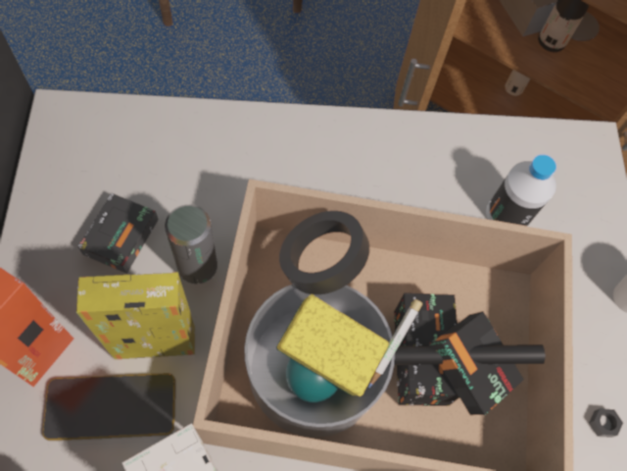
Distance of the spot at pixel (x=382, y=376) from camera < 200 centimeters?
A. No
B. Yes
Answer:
B
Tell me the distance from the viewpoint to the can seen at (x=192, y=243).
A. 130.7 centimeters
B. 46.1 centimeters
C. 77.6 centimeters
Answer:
C
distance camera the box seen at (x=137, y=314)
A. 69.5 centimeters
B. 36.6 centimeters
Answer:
A
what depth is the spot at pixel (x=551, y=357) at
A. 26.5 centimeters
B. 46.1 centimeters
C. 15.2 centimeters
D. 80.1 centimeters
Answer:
D
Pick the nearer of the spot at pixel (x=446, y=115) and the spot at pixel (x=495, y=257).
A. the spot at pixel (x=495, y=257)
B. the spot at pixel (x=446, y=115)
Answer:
A
